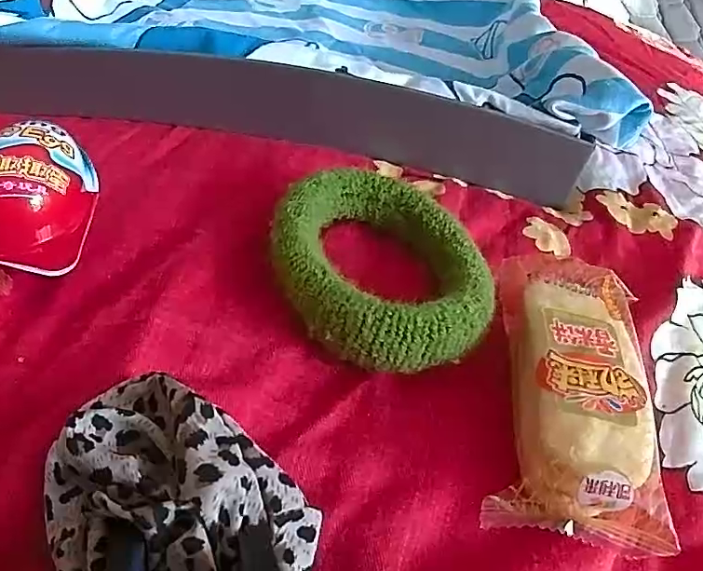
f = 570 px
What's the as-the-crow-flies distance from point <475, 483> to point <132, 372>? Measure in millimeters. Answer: 99 mm.
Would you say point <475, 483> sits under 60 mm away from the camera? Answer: No.
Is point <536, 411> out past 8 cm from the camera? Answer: Yes.
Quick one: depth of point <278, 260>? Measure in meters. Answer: 0.17 m.
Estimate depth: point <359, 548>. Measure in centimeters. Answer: 13 cm.
